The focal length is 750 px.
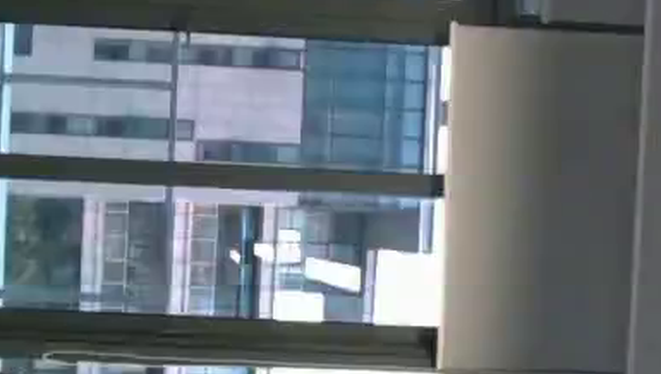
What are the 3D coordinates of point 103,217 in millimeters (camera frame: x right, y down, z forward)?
(-907, 117, 2871)

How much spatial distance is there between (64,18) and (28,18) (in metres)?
0.144

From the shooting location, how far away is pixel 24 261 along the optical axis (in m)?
2.796

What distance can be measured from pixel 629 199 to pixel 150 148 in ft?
6.003

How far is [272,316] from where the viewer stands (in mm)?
2975

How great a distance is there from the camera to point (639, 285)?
2.938m

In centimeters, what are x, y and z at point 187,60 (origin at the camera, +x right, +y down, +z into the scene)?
(-57.6, -50.5, 295.7)

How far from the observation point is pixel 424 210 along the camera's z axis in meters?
3.085

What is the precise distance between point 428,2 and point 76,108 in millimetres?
1460

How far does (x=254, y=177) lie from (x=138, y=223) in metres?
0.503

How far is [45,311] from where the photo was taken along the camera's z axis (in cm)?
280.0

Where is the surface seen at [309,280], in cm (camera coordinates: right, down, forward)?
(-9.3, 37.7, 300.7)

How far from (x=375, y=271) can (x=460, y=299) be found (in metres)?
0.351

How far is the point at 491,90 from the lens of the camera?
297.6 centimetres

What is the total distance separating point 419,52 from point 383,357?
1222 mm

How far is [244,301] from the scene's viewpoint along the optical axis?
2960 millimetres

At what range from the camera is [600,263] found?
2986 millimetres

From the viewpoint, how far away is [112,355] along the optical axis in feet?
9.316
